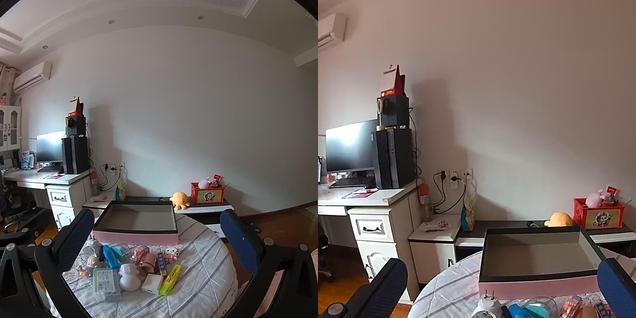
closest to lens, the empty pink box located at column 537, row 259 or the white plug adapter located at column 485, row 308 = The white plug adapter
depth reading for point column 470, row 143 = 1.57 m
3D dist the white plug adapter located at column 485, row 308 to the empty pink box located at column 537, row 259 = 0.25 m
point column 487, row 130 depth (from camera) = 1.54 m
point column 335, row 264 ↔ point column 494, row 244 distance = 1.83 m
